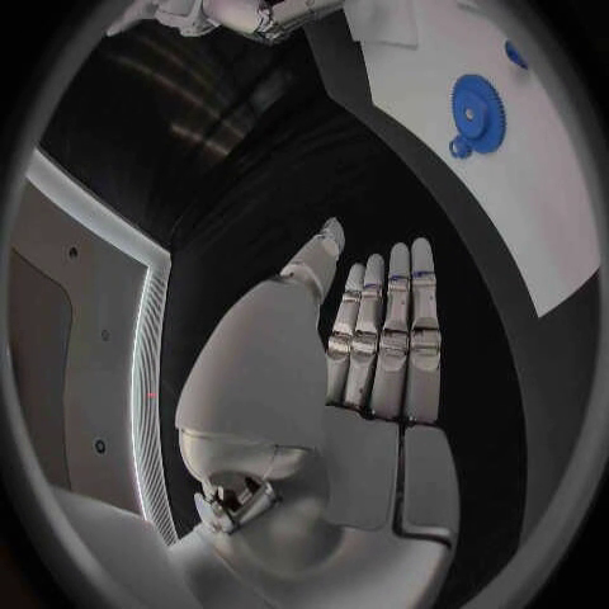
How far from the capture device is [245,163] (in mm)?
1079

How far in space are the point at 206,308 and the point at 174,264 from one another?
0.77 metres

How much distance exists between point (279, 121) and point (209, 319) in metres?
1.13

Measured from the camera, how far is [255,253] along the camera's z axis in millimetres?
850

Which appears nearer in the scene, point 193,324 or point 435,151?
point 435,151

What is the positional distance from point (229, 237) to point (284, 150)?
599 mm

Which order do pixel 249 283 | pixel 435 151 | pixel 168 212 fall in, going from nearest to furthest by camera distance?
1. pixel 435 151
2. pixel 249 283
3. pixel 168 212

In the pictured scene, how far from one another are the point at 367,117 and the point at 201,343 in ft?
3.56

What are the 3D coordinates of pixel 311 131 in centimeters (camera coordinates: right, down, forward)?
(3.0, -92.7, 92.4)

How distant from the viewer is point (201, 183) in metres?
1.07

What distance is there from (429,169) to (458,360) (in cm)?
38.8

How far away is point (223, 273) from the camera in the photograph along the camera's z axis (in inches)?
36.30

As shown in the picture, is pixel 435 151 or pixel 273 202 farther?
pixel 273 202

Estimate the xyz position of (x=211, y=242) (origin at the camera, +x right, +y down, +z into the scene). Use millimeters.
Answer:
(-665, -349, 1065)

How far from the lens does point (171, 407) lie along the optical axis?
90.2 cm

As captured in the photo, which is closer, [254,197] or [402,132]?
[402,132]

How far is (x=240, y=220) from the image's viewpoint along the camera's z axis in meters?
0.98

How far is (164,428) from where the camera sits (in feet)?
3.00

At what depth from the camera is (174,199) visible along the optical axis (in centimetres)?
106.4

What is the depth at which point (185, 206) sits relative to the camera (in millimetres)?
1149

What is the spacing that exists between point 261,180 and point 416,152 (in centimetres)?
102.3

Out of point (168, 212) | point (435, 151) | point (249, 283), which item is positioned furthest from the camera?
point (168, 212)

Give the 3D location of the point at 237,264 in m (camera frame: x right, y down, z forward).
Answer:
(-0.377, -0.179, 0.888)
